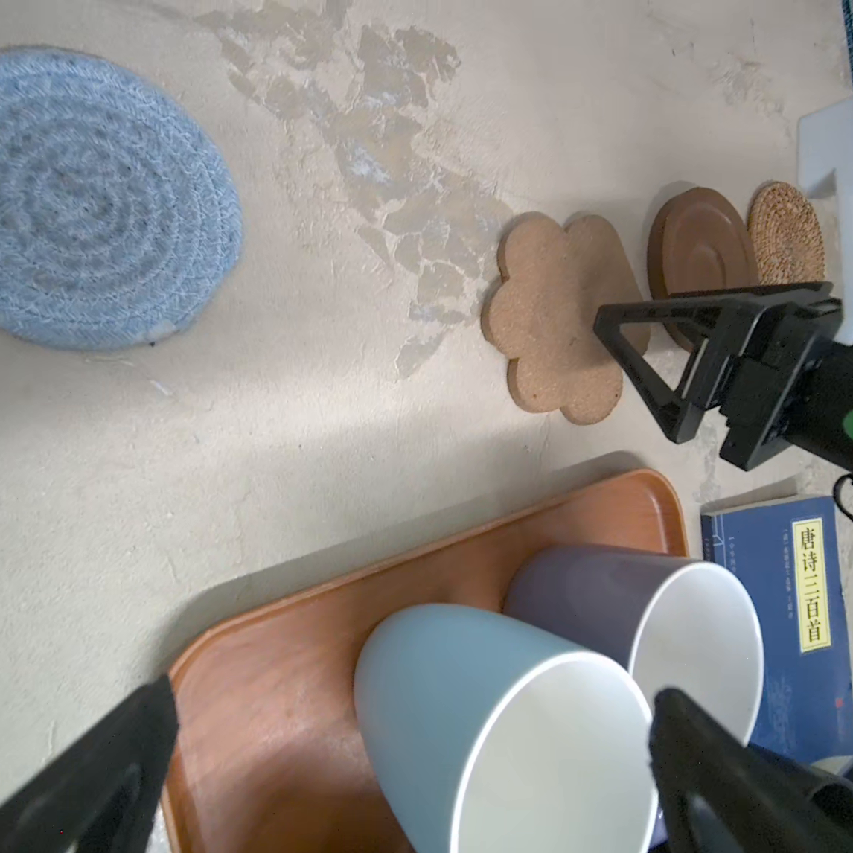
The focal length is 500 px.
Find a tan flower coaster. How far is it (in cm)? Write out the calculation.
Location: (565, 271)
Edges: (538, 411), (584, 216)
Size in pixels = sqrt((584 - 538)^2 + (411 - 216)^2) = 200 px
Actual size ≈ 11.7 cm
Depth = focal length * actual size / size in pixels = 500 * 11.7 / 200 = 29.2 cm
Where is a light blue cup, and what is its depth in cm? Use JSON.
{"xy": [565, 783], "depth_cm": 18.4}
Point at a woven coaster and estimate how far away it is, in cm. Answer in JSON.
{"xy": [63, 181], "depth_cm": 18.4}
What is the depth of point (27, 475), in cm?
18.1
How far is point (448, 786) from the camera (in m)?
0.14
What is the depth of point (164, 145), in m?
0.20
